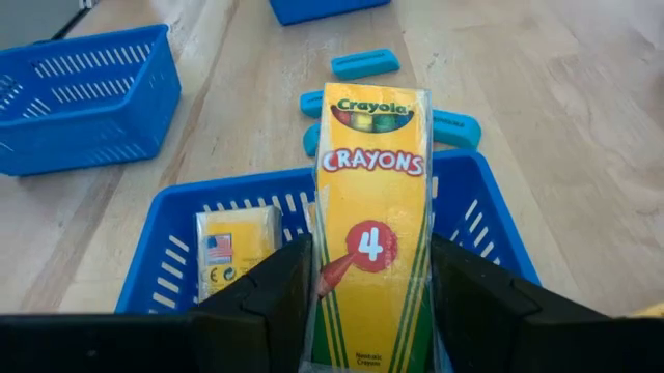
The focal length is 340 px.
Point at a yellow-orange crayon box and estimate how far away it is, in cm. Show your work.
Pixel: (374, 208)
Edges: (315, 227), (432, 228)
Apparent size = sqrt((432 - 315)^2 + (228 - 227)^2) = 117 px
Physical size ≈ 3.4 cm
Depth = focal length * physical size / apparent size = 340 * 3.4 / 117 = 9.9 cm
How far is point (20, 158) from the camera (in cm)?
24.5
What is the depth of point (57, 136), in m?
0.228
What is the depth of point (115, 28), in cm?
42.8
